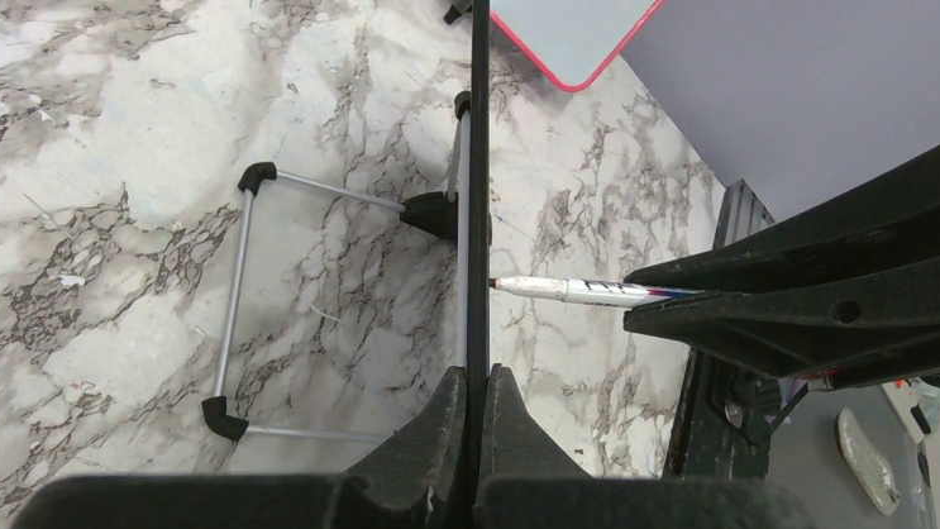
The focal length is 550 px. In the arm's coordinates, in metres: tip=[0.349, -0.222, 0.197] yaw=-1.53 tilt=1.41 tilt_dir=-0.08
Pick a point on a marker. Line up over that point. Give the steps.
Marker: pixel (563, 290)
Going straight down, the gripper lands at: (280, 482)
Gap right in the picture ≈ 0.051 m
Gap up in the picture ≈ 0.055 m
Picture right, in the arm's axes = (cos(yaw), sin(yaw)) = (cos(-1.53), sin(-1.53)) = (0.041, -0.999)
Picture up, in the arm's axes = (-sin(yaw), cos(yaw)) = (0.999, 0.041)
Move = gap right × picture right + gap up × picture up = 0.051 × (0.041, -0.999) + 0.055 × (0.999, 0.041) = (0.057, -0.049) m
Goal = tip + move = (0.349, -0.222) + (0.057, -0.049) = (0.406, -0.271) m
Distance to move = √(0.057² + (-0.049)²) = 0.075 m
Lined up before moving (within 0.02 m)? 0.075 ≥ 0.02, so no
